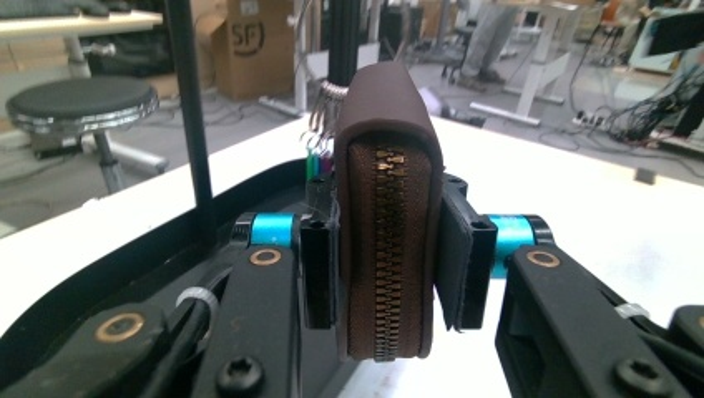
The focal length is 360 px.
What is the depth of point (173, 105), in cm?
231.1
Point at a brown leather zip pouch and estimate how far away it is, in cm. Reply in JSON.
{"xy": [387, 146], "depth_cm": 8.1}
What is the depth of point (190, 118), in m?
0.215
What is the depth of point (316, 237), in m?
0.082
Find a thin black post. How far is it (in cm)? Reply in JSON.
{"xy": [341, 62], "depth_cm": 127.2}
